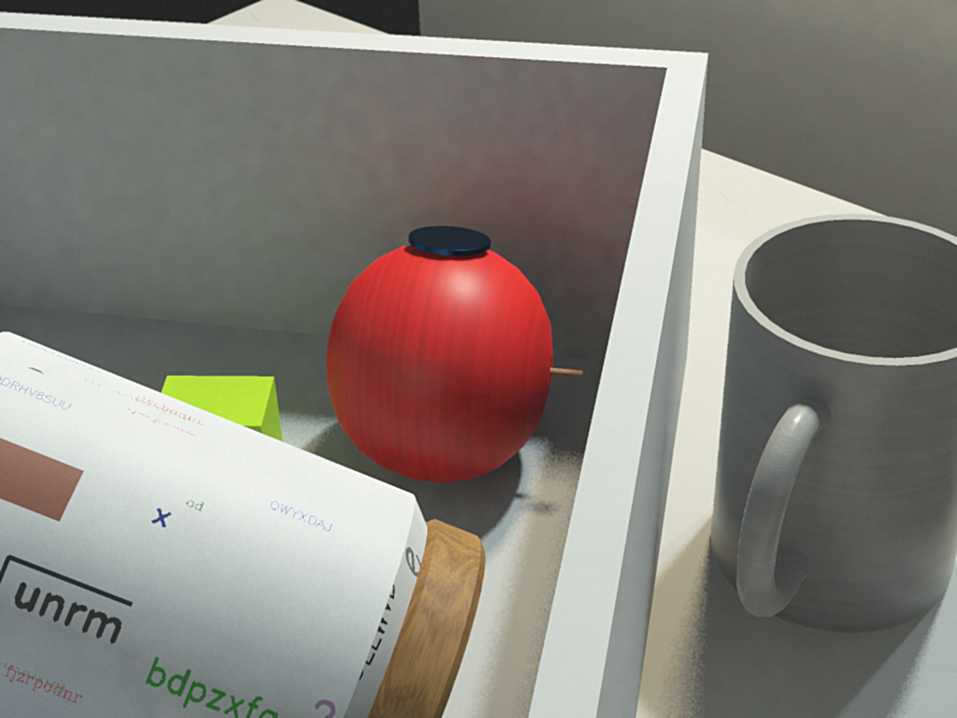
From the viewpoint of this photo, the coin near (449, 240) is 18.4 in away.
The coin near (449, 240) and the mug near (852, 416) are 5.5 in apart.
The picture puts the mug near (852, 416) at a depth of 15.5 in.
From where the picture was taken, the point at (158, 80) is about 20.1 in away.
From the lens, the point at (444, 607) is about 12.8 in away.
